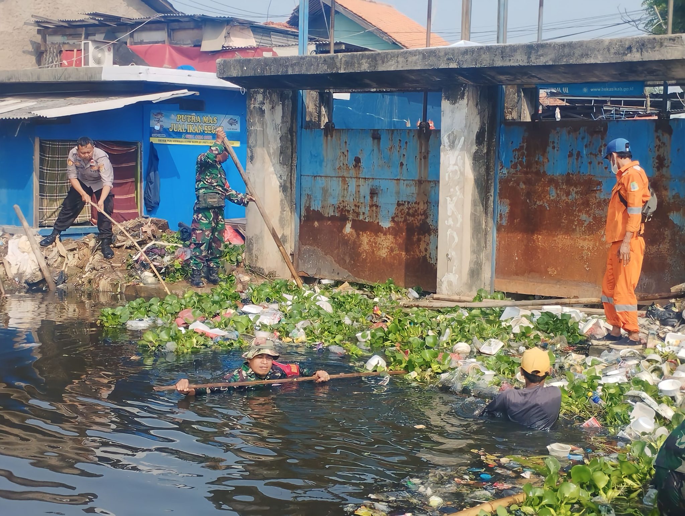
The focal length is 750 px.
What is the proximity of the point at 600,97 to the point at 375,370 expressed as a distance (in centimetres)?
930

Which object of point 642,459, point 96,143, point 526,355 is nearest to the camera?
point 642,459

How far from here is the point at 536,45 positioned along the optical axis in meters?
8.22

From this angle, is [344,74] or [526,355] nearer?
[526,355]

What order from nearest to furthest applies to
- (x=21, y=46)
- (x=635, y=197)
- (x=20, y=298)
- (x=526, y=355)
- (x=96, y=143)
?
1. (x=526, y=355)
2. (x=635, y=197)
3. (x=20, y=298)
4. (x=96, y=143)
5. (x=21, y=46)

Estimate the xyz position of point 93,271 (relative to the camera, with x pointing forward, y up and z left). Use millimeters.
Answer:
(12203, -224, 4075)

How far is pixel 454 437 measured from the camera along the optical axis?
19.0 ft

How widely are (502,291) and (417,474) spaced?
5.14 m

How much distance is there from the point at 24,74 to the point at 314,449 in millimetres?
12779

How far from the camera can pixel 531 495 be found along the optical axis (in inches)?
170

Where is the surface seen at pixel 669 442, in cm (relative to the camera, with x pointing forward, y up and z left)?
(383, -94, -168)

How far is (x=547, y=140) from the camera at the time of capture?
9375mm

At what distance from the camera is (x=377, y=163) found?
10633 mm

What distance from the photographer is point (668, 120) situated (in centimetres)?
865

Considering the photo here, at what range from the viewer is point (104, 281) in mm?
11883

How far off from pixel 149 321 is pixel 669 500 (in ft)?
23.5

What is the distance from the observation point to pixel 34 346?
846cm

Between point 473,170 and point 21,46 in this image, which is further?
point 21,46

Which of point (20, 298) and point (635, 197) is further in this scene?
point (20, 298)

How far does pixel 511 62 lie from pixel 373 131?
2710 mm

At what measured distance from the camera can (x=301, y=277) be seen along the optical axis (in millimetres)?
11484

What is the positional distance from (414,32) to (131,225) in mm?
19046

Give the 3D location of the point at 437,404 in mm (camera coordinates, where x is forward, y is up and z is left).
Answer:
(6547, -1289, -838)
